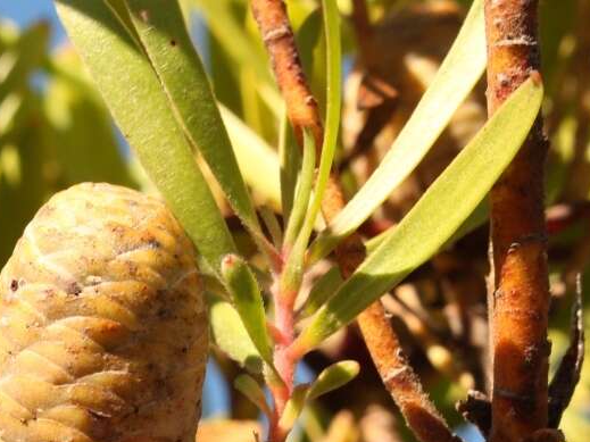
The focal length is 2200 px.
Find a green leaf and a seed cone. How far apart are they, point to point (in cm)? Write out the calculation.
Green leaf: pixel (432, 214), depth ~ 26.1 cm
Seed cone: pixel (93, 361), depth ~ 25.3 cm
Gap in the image plane ~ 4.4 cm
Depth gap = 26.1 - 25.3 = 0.8 cm
Total distance = sqrt(gap in the image plane**2 + depth gap**2) = sqrt(4.4**2 + 0.8**2) = 4.5 cm
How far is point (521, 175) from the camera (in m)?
0.265
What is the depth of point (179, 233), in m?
0.264
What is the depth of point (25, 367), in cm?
25.6
